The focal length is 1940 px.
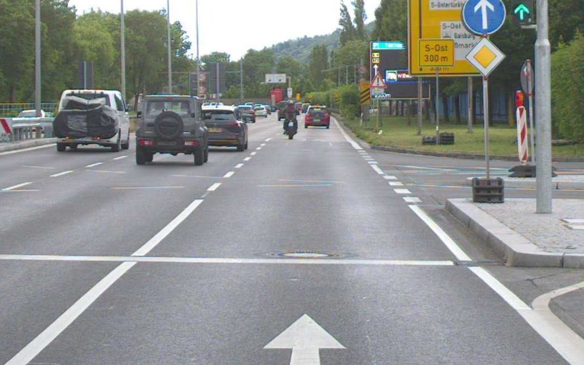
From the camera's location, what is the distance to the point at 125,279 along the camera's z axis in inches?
660

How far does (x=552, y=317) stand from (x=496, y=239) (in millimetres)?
7909

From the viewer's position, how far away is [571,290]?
1614cm

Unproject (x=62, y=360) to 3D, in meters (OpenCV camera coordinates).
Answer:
(-1.38, 1.07, 11.72)

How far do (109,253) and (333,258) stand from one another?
2.27 metres

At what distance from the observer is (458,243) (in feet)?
70.3

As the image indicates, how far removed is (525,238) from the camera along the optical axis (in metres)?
20.3

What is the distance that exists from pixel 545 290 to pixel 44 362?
586cm

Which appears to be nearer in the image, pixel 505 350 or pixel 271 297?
pixel 505 350

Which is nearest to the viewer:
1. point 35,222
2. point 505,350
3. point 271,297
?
point 505,350

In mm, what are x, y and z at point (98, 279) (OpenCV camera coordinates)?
(-1685, 840, 16930)

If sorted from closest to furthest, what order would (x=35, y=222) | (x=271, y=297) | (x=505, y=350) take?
1. (x=505, y=350)
2. (x=271, y=297)
3. (x=35, y=222)

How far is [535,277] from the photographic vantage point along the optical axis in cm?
1735

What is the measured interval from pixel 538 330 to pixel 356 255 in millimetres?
6868

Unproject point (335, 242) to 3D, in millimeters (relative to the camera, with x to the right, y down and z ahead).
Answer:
(489, 665, 21532)

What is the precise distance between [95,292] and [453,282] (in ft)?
10.4

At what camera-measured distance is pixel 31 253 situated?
1947 centimetres

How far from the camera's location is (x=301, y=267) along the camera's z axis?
18551 millimetres

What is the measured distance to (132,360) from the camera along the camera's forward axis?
11.8 m

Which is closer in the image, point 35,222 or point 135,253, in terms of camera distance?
point 135,253

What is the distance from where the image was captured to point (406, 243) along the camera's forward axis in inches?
841

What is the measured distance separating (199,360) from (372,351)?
47.3 inches
